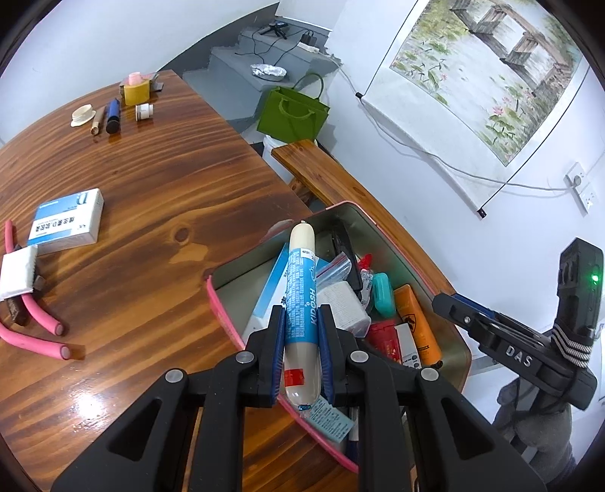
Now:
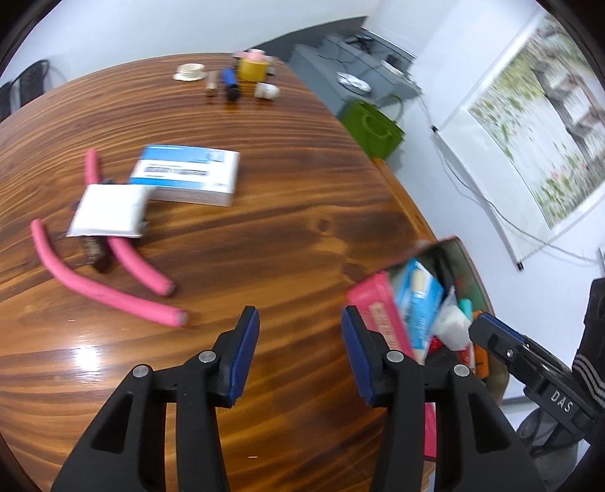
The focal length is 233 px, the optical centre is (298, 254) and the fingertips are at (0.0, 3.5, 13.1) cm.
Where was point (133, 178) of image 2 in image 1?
[29, 240]
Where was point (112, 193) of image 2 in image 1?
[15, 258]
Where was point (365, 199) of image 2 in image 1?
[238, 190]
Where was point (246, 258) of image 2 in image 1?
[111, 287]
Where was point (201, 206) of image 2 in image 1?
[77, 248]
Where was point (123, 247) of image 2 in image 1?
[28, 302]
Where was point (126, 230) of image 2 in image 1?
[24, 288]
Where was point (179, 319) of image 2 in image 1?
[63, 353]
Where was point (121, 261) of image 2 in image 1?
[33, 313]
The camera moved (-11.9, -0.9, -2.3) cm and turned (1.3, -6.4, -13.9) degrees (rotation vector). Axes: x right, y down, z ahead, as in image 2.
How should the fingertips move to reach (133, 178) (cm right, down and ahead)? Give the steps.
Match in image 1: (29, 240)
Lens distortion: too large to triangulate
Estimated depth ~ 18.5 cm
Right of the camera ~ -16.8 cm
Down from the camera ~ -7.7 cm
Offset = (right, down, depth) - fingertips = (-16.8, -7.7, 18.5) - (0.0, 3.5, 13.1) = (-16.8, -11.2, 5.4) cm
Would closing now pinch that exact spot? no
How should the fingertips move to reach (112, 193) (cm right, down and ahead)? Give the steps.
Match in image 1: (15, 258)
Lens distortion: too large to triangulate
Estimated depth ~ 15.9 cm
Right of the camera ~ -17.1 cm
Down from the camera ~ -5.7 cm
Offset = (right, down, depth) - fingertips = (-17.1, -5.7, 15.9) - (0.0, 3.5, 13.1) = (-17.1, -9.2, 2.8) cm
Would closing now pinch that exact spot? no
